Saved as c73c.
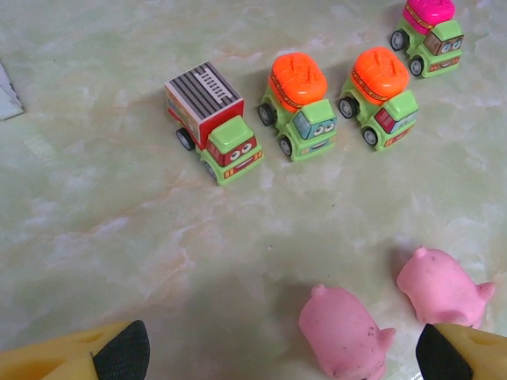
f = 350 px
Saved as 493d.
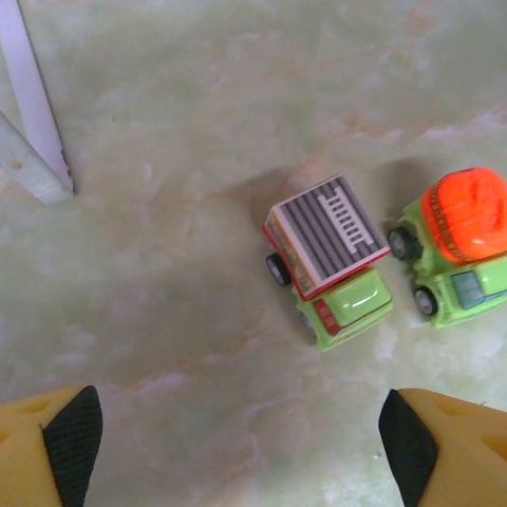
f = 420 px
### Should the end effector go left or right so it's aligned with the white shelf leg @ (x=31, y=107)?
left

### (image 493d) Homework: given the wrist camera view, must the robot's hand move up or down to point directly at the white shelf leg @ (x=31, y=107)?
up

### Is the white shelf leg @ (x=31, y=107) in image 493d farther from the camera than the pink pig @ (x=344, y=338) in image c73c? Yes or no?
yes

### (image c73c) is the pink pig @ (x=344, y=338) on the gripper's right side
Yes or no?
yes

